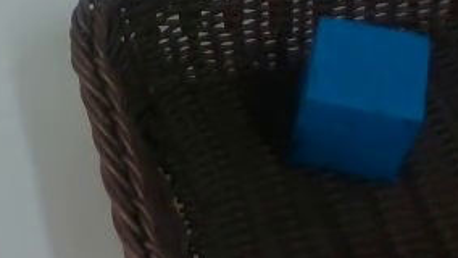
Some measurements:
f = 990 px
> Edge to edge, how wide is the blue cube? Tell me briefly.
Edge to edge, the blue cube spans 5.2cm.
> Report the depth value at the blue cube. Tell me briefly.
Relative to the camera, the blue cube sits at a depth of 42.4cm.
